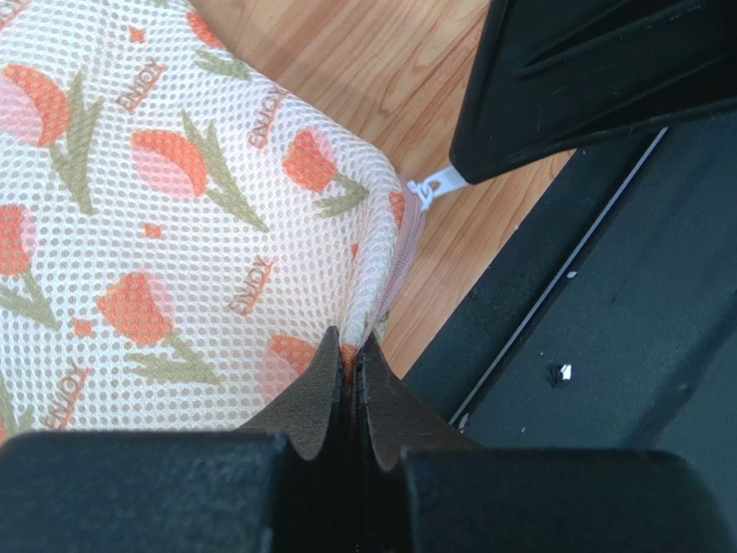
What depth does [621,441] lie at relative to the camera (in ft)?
0.61

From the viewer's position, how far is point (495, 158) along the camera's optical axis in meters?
0.14

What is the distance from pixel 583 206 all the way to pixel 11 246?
209 mm

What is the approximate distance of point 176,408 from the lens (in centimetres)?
14.4

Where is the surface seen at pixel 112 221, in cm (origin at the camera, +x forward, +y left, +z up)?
(16.2, 8.5, 1.8)

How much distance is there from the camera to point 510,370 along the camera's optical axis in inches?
7.67

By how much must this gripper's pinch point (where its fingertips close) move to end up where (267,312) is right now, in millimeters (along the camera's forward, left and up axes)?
(10, 27, 9)

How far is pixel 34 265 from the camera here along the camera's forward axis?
0.15 meters

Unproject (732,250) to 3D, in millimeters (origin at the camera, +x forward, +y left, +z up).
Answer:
(196, -141, 10)

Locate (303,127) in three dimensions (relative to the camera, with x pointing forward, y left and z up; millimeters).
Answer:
(168, 22, 50)

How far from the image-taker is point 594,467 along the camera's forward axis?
33 mm

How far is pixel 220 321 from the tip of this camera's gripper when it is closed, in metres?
0.04

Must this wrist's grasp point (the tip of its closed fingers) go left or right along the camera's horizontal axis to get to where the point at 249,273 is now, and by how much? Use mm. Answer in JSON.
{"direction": "left", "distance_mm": 34}

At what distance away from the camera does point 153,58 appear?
182 mm

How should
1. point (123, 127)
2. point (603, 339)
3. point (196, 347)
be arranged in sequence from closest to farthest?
point (196, 347), point (123, 127), point (603, 339)

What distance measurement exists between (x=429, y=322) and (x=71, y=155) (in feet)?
0.47

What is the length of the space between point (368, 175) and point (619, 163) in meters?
0.12

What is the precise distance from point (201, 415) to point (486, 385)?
108 millimetres

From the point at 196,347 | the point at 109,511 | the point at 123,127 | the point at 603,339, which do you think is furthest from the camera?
the point at 603,339

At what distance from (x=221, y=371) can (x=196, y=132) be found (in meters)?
0.09

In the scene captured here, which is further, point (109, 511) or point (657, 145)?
point (657, 145)

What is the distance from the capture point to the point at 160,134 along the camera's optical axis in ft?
0.57

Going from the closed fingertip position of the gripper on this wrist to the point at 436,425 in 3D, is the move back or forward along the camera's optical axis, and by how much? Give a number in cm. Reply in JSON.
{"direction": "back", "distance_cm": 6.7}

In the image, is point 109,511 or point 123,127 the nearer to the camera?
point 109,511

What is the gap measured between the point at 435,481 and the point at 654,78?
0.372 ft

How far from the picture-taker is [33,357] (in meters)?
0.15
